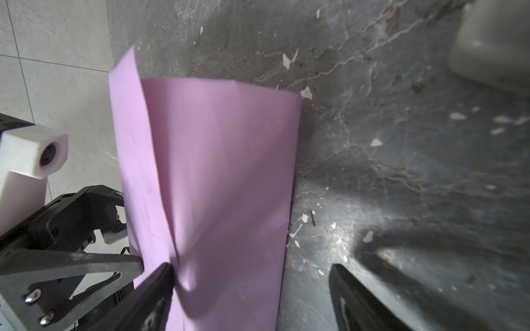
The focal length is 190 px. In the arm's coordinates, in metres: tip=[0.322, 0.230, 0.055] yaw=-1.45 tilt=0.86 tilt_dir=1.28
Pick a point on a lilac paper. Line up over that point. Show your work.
Lilac paper: pixel (177, 179)
Going straight down, the gripper lands at: (301, 237)
Gap right in the picture ≈ -0.010 m
Gap up in the picture ≈ 0.048 m
Picture right, in the arm's axes = (cos(yaw), sin(yaw)) = (cos(-1.45), sin(-1.45)) = (0.121, -0.993)
Picture up, in the arm's axes = (-sin(yaw), cos(yaw)) = (0.993, 0.121)
Move = gap right × picture right + gap up × picture up = -0.010 × (0.121, -0.993) + 0.048 × (0.993, 0.121) = (0.046, 0.016) m
Target = tip + move = (0.322, 0.230) + (0.046, 0.016) = (0.368, 0.246) m
Length of the move = √(0.046² + 0.016²) = 0.049 m
Already lined up (within 0.02 m)? 0.049 ≥ 0.02, so no
